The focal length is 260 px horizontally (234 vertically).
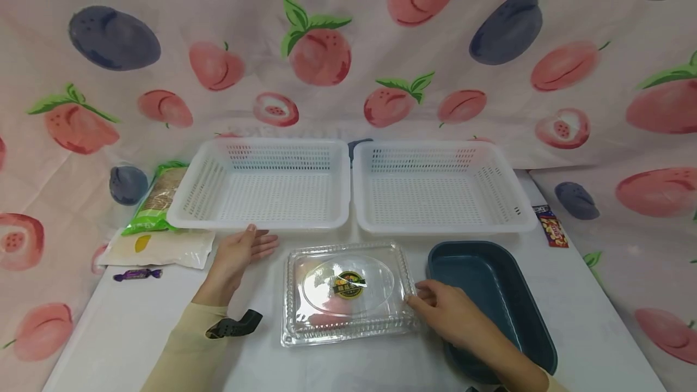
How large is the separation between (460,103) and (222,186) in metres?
0.584

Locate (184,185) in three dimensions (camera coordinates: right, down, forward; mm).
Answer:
(-340, -27, 545)

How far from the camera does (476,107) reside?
21.92 inches

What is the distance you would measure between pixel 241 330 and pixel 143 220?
1.237 ft

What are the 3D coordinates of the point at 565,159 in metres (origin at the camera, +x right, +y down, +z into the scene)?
(0.484, -0.092, 0.579)

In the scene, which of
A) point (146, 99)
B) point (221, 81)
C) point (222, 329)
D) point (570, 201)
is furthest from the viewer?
point (570, 201)

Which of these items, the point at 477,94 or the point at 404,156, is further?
the point at 404,156

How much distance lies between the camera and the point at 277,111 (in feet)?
1.835

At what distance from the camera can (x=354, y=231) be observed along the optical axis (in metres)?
0.597

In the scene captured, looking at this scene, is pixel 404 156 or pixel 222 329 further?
pixel 404 156

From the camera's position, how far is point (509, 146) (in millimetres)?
640

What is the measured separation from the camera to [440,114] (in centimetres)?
56.6

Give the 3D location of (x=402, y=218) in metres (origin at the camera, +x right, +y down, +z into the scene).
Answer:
(0.130, 0.057, 0.616)

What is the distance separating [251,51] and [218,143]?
0.275 metres

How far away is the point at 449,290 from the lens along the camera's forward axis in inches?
14.58

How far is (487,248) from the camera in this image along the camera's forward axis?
51.3 cm

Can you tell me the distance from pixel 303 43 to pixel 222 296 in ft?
1.516

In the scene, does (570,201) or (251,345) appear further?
(570,201)

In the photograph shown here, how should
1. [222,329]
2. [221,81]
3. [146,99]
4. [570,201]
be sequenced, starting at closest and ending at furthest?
[222,329] < [221,81] < [146,99] < [570,201]

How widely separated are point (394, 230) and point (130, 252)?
22.13 inches

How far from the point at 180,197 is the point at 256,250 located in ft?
0.666

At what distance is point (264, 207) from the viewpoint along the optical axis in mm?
632

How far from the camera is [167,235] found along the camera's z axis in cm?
57.0
